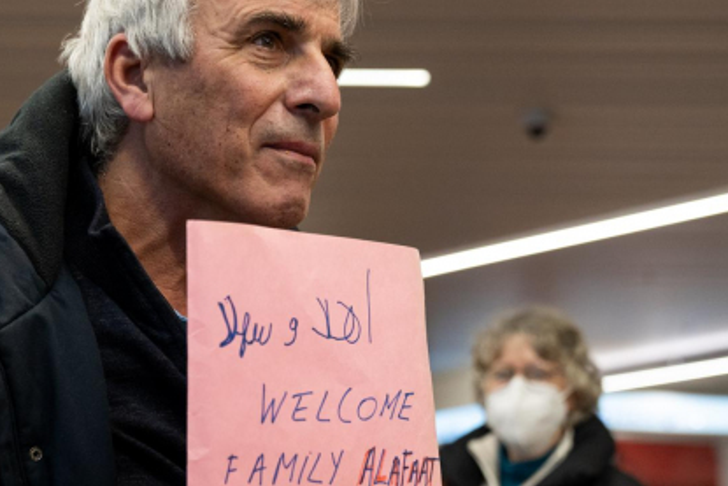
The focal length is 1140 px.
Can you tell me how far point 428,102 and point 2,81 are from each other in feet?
7.73

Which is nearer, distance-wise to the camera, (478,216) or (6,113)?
(6,113)

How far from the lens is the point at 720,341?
43.3 ft

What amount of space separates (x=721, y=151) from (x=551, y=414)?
4857 mm

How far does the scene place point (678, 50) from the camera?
581cm

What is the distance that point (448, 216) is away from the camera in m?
8.68

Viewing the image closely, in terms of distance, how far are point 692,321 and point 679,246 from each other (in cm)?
328

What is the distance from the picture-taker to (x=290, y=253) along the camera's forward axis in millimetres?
970

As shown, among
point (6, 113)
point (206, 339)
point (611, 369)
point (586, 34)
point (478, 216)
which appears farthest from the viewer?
point (611, 369)

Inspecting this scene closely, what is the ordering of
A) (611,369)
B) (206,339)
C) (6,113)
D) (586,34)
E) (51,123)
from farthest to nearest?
(611,369) → (6,113) → (586,34) → (51,123) → (206,339)

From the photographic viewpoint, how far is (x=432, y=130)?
6.89 m

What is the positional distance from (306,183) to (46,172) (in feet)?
0.85

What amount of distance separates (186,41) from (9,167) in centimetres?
22

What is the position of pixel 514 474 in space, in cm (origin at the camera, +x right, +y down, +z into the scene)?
(36, 55, 268)

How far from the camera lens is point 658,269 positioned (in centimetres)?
1000

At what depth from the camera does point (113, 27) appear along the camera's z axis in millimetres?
1252

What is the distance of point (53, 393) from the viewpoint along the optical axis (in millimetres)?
953

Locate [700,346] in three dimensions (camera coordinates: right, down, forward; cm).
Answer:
(393, 122, 1343)

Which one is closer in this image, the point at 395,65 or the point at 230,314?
the point at 230,314

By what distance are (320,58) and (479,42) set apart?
15.3 ft

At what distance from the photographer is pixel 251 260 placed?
944 millimetres

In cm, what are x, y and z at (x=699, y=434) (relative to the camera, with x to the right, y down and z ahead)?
(431, 247, 1472)

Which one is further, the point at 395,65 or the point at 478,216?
the point at 478,216
